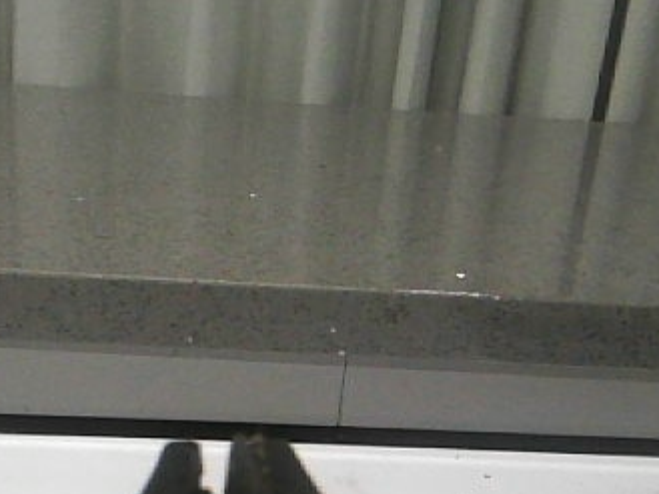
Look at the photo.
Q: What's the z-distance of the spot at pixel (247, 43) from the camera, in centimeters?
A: around 113.9 centimeters
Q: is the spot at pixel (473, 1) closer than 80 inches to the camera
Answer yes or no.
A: yes
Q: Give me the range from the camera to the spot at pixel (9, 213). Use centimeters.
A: around 60.1 centimeters
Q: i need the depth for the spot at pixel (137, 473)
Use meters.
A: around 0.504 meters
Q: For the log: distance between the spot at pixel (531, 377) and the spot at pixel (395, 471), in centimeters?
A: around 9.6 centimeters
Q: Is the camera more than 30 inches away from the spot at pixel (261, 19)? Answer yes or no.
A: yes
